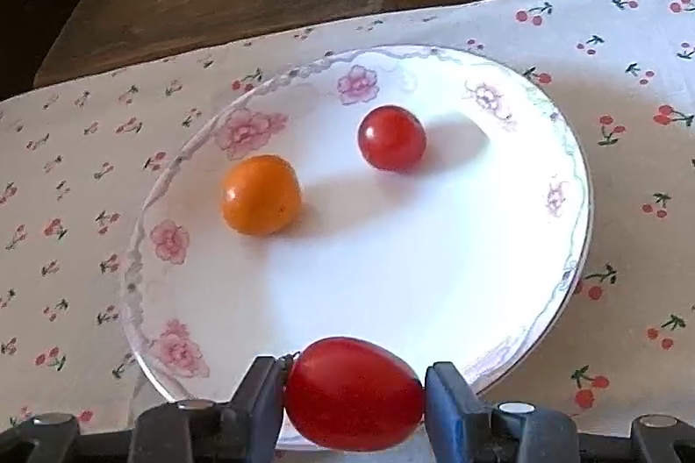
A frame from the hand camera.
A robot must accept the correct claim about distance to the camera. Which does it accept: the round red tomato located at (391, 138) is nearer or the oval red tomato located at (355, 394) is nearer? The oval red tomato is nearer.
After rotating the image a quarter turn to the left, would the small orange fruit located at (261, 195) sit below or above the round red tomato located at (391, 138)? Below.
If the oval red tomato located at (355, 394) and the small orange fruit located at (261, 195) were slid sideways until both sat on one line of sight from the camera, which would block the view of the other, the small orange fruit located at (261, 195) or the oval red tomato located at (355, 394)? The oval red tomato.
